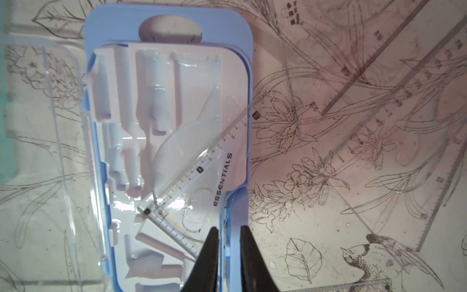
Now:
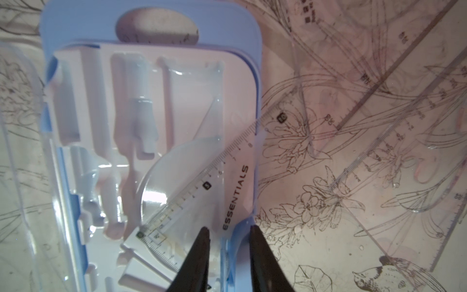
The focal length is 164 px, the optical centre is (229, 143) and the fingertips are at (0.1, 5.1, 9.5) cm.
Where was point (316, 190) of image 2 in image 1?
[304, 169]
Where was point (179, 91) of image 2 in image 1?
[187, 79]
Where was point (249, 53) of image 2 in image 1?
[242, 49]
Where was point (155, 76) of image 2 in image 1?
[168, 67]
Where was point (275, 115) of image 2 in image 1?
[267, 102]
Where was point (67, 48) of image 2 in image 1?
[103, 46]
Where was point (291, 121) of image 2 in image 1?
[280, 107]
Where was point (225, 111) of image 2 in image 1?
[222, 96]
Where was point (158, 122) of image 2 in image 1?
[169, 104]
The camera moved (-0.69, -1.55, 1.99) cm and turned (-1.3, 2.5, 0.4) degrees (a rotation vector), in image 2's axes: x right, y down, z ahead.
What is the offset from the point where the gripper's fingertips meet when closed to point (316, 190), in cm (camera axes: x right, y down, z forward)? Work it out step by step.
Match in image 1: (304, 169)
Lens distortion: small
With the camera's turn undone = (304, 169) rotated by (1.3, -2.5, -0.4) degrees = (295, 164)
Parallax in y = 164 - 190 = -26 px
Pixels from centre = 164 - 143 = 21 px
Depth = (focal length * move down - pixels from centre * move ahead) / parallax = (164 * (-1.55) - 21 * 1.99) / (-26) = (-254.2 - 41.79) / (-26) = -295.99 / (-26) = 11.4 cm
Right of the camera: about 6.1 cm
Down from the camera: about 3.1 cm
From the fingertips = (right, down, depth) - fingertips = (6.1, 3.1, 11.4) - (0.1, 5.1, 9.5) = (6.0, -2.0, 1.9) cm
Between the fingers? no
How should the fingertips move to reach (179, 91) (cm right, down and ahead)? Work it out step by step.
Match in image 1: (187, 79)
Lens distortion: small, but non-square pixels can throw off triangulation
Estimated depth: about 9.2 cm
Right of the camera: about -2.8 cm
Down from the camera: about -2.7 cm
From the fingertips = (right, down, depth) - fingertips = (-2.8, -2.7, 9.2) - (0.1, 5.1, 9.5) = (-2.9, -7.8, -0.3) cm
Between the fingers? no
